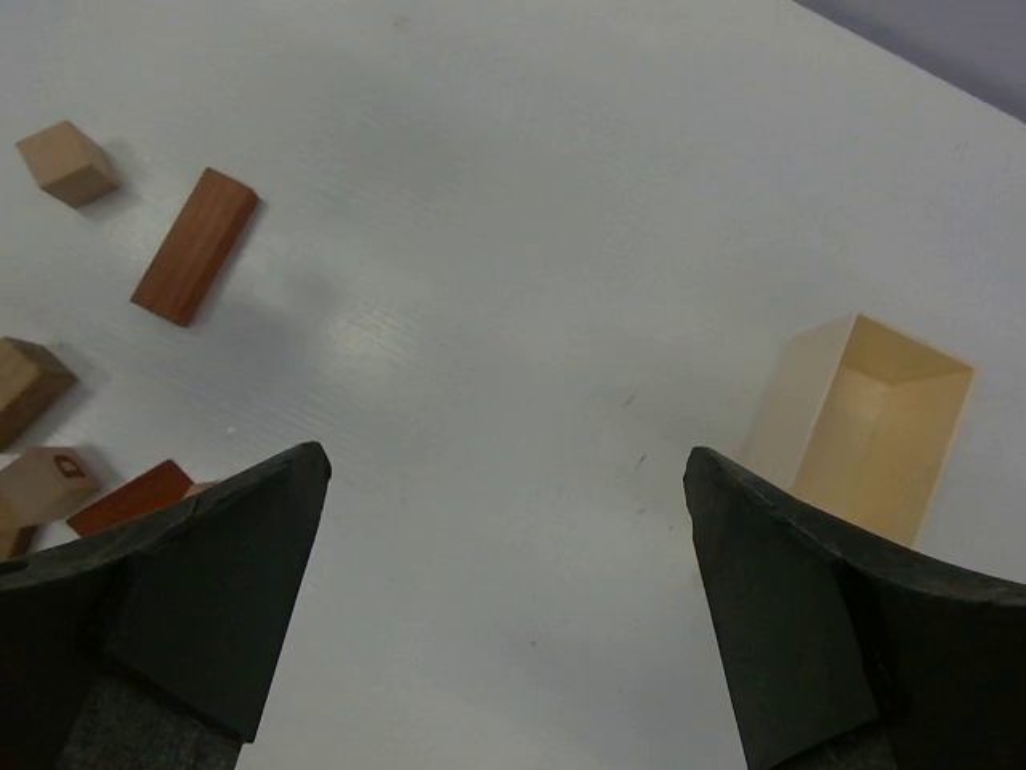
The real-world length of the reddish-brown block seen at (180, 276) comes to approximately 0.09 metres.
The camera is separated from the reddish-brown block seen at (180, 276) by 0.35 metres.
